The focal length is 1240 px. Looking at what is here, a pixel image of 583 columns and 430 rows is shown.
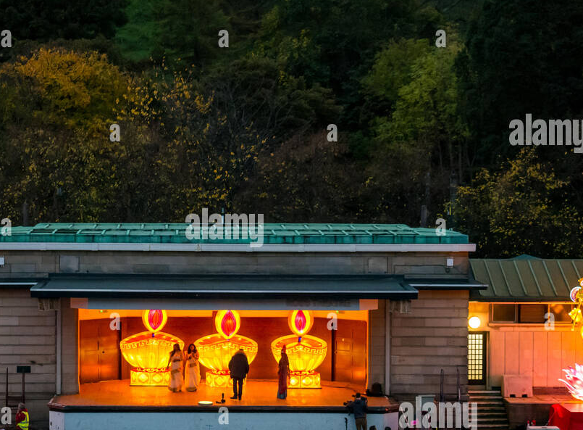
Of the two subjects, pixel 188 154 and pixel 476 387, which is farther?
pixel 188 154

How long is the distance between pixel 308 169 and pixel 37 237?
1129 inches

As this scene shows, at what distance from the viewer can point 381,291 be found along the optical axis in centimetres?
3657

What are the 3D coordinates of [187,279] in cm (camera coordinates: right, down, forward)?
(-319, 197, 3777)

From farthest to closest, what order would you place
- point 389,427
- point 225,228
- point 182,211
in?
point 182,211
point 225,228
point 389,427

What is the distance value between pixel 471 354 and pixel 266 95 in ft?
119

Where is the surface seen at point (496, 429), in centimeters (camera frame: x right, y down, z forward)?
(646, 676, 3918)

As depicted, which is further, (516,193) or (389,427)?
(516,193)

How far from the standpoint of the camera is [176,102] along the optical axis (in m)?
66.0

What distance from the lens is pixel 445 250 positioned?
38675 mm

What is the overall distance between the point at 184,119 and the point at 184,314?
26079 mm

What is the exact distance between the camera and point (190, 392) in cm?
3901

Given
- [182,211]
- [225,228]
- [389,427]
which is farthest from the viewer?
[182,211]

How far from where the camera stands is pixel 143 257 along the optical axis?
1504 inches

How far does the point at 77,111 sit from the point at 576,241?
2925 cm

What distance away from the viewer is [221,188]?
2369 inches

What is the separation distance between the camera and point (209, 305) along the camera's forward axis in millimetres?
36971

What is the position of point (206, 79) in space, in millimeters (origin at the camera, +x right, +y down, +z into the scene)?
(-5175, -8262, 75696)

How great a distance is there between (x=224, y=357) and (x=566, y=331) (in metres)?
11.2

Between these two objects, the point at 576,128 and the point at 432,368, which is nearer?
the point at 432,368

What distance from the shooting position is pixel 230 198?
6119 centimetres

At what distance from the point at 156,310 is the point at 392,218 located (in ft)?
94.3

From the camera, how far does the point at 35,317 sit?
37.8 metres
